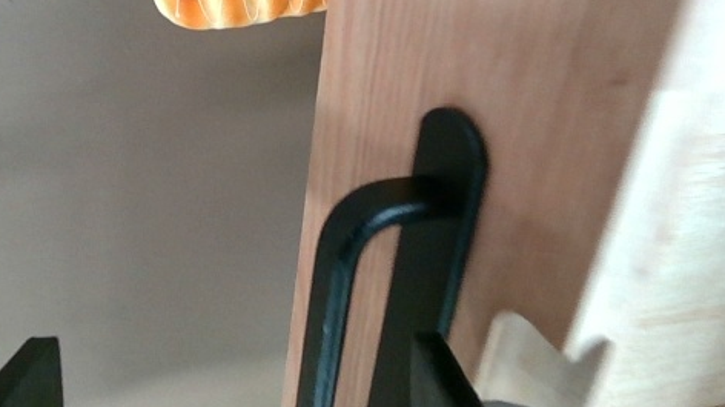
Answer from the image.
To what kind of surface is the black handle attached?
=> The black handle is attached to a light brown wooden panel.
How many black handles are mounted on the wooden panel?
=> One
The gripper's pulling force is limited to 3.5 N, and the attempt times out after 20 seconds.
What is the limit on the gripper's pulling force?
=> The gripper's pulling force is limited to 3.5 N.
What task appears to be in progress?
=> Reaching for a handle
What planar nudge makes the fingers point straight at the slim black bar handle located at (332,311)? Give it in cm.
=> I'd say 2.7cm right and 0.3cm up.
